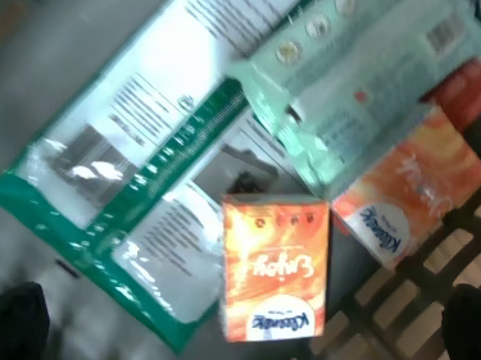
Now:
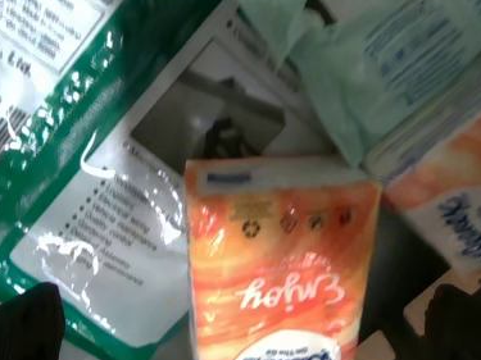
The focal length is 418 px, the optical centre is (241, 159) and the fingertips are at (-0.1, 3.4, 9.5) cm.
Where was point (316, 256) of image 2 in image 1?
[295, 242]
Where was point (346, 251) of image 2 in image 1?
[312, 240]
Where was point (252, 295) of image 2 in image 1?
[259, 266]
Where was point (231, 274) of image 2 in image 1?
[248, 251]
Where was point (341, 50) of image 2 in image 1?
[305, 134]
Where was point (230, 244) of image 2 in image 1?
[248, 231]
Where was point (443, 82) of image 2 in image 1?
[358, 151]
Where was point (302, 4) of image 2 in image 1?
[285, 112]
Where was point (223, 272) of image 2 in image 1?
[244, 250]
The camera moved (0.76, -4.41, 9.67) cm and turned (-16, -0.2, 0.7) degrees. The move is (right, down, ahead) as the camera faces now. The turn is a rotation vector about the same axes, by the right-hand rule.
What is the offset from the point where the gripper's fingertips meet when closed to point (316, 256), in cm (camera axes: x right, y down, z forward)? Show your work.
In image 1: (295, 242)
Lens distortion: small
Without the rotation = (295, 242) rotated by (16, 0.2, -0.7) degrees = (296, 123)
Parallax in y = 123 - 256 = -133 px
Pixels from centre = 123 - 159 = -36 px
Depth = (focal length * move down - pixels from centre * move ahead) / parallax = (418 * (-4.41) - (-36) * 9.67) / (-133) = (-1843.38 - (-348.12)) / (-133) = -1495.26 / (-133) = 11.2 cm
Right of the camera = (x - centre x) * depth / focal length = (316 - 241) * 11.2 / 418 = 2.0 cm
Down from the camera = (y - centre y) * depth / focal length = (256 - 159) * 11.2 / 418 = 2.6 cm
From the fingertips = (right, down, depth) - fingertips = (2.0, 2.6, 11.2) - (-0.1, 3.4, 9.5) = (2.1, -0.8, 1.7) cm
Between the fingers? no
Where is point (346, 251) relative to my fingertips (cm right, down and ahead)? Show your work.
In image 1: (312, 240)
Lens distortion: small
Without the rotation = (312, 240) rotated by (16, 0.2, -0.7) degrees = (313, 121)
Parallax in y = 121 - 251 = -130 px
Pixels from centre = 121 - 159 = -38 px
Depth = (focal length * move down - pixels from centre * move ahead) / parallax = (418 * (-4.41) - (-38) * 9.67) / (-130) = (-1843.38 - (-367.46)) / (-130) = -1475.92 / (-130) = 11.4 cm
Right of the camera = (x - centre x) * depth / focal length = (346 - 241) * 11.4 / 418 = 2.9 cm
Down from the camera = (y - centre y) * depth / focal length = (251 - 159) * 11.4 / 418 = 2.5 cm
From the fingertips = (right, down, depth) - fingertips = (2.9, 2.5, 11.4) - (-0.1, 3.4, 9.5) = (3.0, -0.9, 1.9) cm
Between the fingers? no
